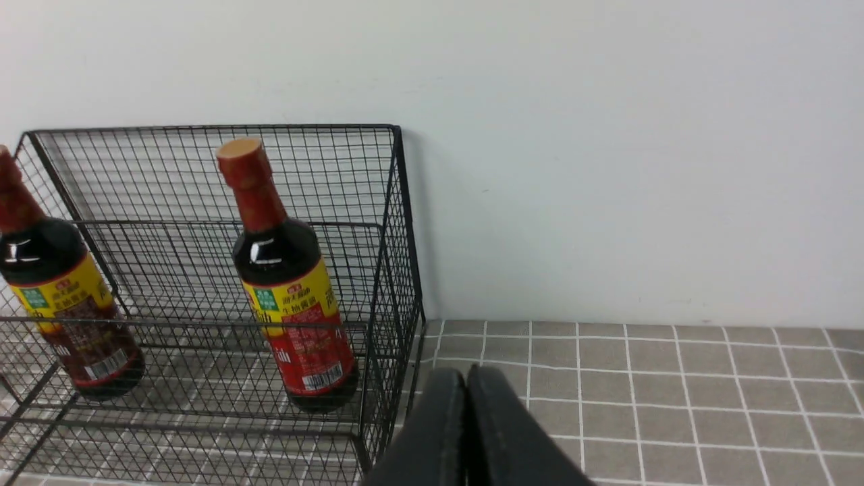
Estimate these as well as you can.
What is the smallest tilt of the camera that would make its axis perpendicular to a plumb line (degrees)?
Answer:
38 degrees
